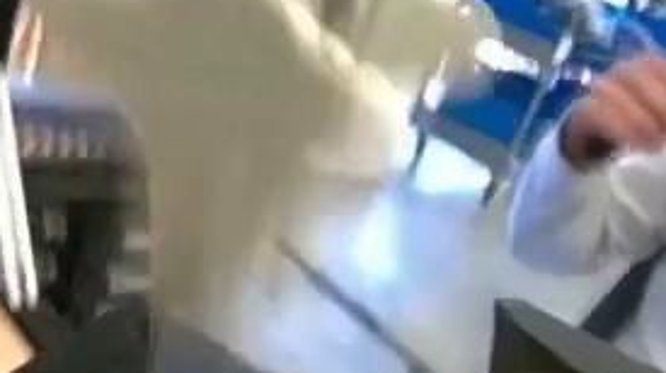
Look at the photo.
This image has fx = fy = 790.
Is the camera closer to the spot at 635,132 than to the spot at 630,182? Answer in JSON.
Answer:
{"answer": true}
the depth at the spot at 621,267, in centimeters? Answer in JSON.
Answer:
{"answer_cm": 63.1}
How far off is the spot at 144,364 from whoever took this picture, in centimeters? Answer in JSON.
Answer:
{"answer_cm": 8.9}
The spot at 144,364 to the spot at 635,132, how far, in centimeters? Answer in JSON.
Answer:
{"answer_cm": 42.6}
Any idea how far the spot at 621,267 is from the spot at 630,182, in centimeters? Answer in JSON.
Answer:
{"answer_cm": 6.9}
